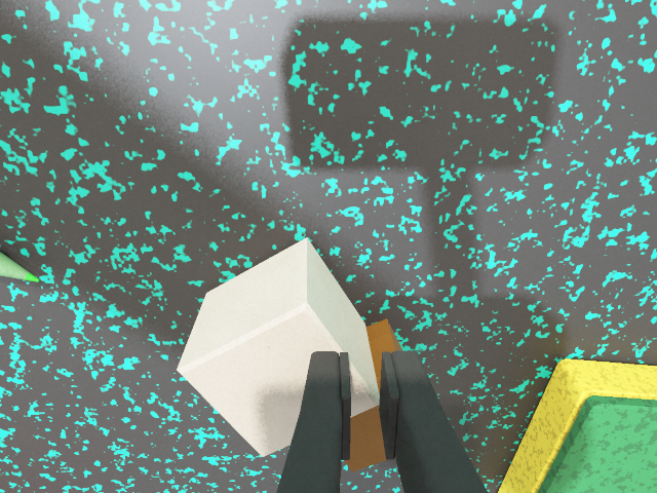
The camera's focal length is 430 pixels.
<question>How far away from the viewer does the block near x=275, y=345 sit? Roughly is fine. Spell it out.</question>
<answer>five inches</answer>
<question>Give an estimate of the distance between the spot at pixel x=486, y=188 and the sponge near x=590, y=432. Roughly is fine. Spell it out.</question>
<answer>four inches</answer>
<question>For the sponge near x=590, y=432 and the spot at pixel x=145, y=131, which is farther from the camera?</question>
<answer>the sponge near x=590, y=432</answer>
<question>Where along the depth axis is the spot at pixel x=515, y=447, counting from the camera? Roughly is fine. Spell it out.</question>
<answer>eight inches</answer>
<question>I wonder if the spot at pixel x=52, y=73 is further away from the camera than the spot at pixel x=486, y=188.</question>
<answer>no</answer>
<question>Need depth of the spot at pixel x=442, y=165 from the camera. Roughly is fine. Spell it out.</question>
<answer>six inches</answer>
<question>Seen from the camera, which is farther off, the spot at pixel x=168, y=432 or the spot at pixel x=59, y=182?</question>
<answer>the spot at pixel x=168, y=432</answer>
